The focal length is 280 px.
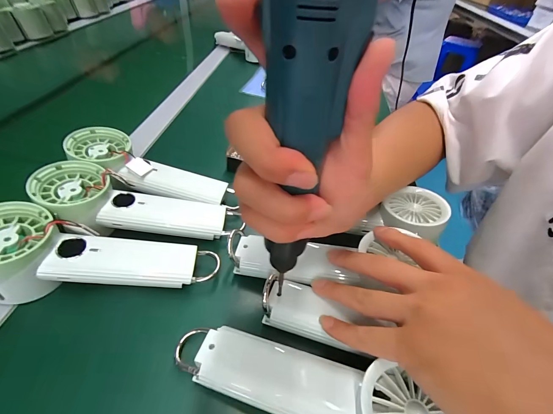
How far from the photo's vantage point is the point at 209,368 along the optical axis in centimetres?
19.4

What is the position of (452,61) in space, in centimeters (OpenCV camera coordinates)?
(137.0, -113.2, 218.1)

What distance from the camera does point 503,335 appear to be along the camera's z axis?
13.2cm

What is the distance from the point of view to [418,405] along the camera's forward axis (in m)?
0.16

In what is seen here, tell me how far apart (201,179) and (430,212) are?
0.26m

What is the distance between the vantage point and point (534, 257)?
0.814ft

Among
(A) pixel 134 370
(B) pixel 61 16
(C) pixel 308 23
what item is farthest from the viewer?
(B) pixel 61 16

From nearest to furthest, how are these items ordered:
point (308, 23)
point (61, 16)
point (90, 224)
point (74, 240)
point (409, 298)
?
point (308, 23), point (409, 298), point (74, 240), point (90, 224), point (61, 16)

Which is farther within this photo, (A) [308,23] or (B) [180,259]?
(B) [180,259]

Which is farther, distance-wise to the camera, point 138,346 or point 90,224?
point 138,346

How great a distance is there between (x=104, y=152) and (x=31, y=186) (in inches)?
3.28

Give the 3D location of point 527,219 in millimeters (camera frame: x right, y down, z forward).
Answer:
(231, 11, 258)

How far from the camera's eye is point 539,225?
0.815 feet

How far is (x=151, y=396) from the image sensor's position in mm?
429

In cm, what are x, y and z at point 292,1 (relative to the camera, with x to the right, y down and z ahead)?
(0.6, -7.4, 10.0)

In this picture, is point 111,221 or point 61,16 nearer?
point 111,221

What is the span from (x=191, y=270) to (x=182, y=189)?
103 mm

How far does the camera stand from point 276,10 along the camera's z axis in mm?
107

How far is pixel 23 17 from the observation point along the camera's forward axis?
25.96 inches

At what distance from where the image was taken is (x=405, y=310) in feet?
0.56

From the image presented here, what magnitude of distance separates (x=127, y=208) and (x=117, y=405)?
328 mm

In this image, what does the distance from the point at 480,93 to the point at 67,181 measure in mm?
403

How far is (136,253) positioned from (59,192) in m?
0.10
